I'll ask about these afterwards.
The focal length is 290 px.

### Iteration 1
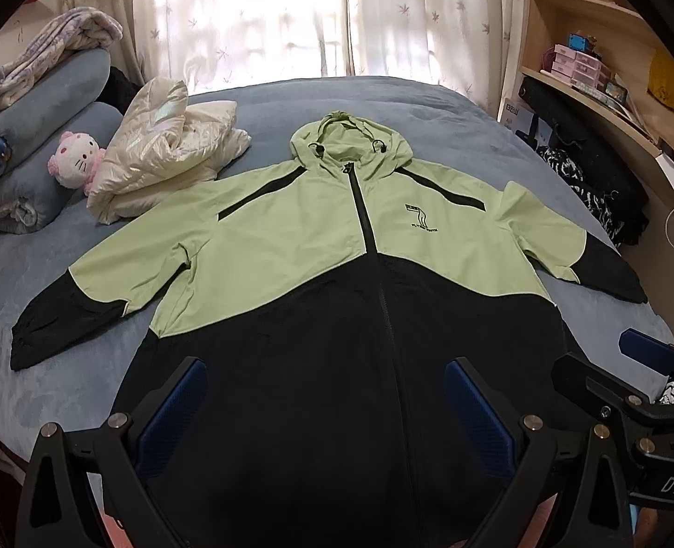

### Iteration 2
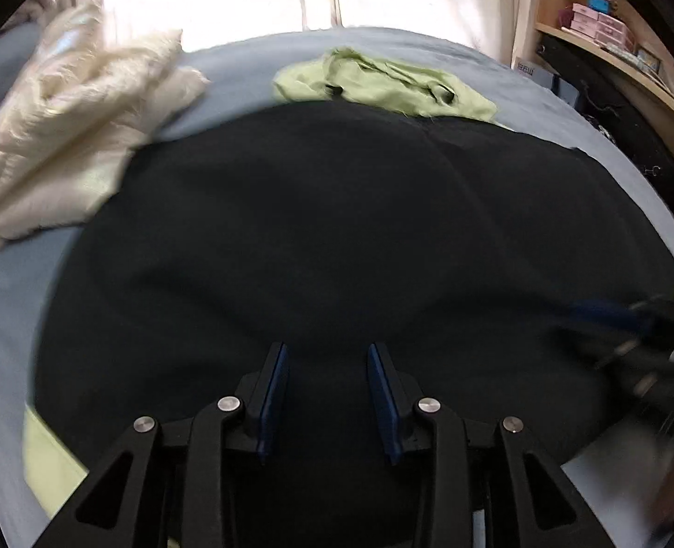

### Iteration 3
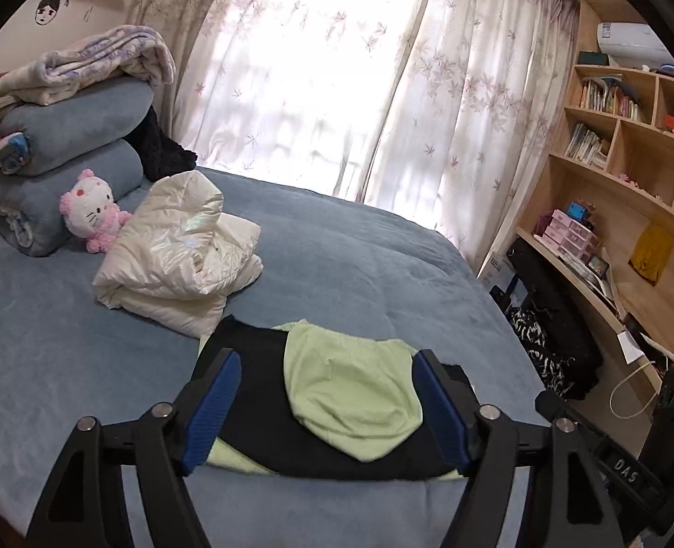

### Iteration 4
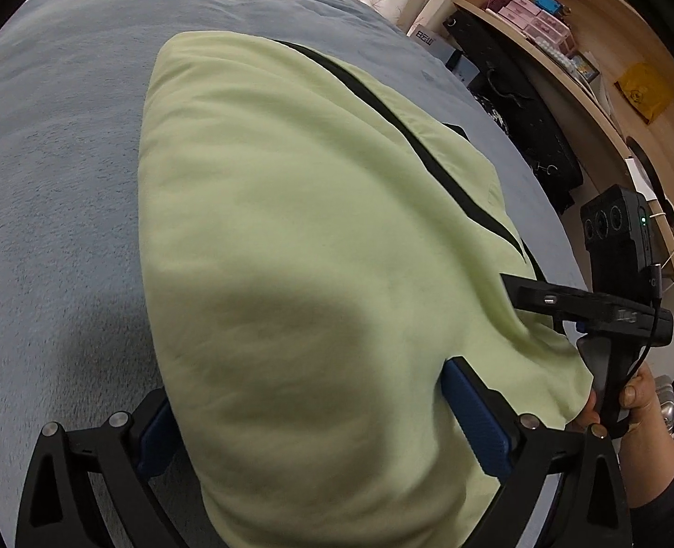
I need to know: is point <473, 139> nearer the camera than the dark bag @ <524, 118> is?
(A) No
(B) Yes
(B) Yes
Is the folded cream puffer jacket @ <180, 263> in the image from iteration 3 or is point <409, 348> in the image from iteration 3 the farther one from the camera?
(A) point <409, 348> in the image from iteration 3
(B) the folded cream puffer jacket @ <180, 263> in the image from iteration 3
(A) point <409, 348> in the image from iteration 3
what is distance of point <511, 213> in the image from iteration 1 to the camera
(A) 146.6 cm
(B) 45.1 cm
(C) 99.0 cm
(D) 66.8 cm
(B) 45.1 cm
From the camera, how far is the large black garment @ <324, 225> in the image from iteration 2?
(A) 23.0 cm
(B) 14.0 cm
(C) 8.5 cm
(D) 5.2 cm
(B) 14.0 cm
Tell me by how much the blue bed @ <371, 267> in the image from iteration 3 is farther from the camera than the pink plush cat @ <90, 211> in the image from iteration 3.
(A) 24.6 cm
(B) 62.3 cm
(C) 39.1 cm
(C) 39.1 cm
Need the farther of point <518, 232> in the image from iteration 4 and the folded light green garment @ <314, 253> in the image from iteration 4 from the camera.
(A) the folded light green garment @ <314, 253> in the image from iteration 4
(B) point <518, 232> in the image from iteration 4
(B) point <518, 232> in the image from iteration 4
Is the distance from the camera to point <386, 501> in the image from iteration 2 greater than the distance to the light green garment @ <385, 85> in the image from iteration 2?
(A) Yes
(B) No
(B) No
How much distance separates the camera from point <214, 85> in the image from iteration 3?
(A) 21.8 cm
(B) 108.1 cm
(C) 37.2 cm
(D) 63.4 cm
(B) 108.1 cm
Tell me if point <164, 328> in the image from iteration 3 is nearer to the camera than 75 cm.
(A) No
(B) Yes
(B) Yes
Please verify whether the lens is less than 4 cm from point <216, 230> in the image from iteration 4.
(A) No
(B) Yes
(A) No
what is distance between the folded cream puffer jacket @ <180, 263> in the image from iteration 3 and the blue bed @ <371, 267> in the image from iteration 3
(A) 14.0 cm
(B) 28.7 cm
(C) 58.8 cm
(C) 58.8 cm
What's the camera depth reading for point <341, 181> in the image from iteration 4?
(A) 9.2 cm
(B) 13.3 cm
(A) 9.2 cm
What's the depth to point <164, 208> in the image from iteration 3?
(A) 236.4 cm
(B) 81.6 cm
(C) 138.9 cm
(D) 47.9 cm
(D) 47.9 cm
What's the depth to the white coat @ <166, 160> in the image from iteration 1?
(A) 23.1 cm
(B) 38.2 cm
(B) 38.2 cm
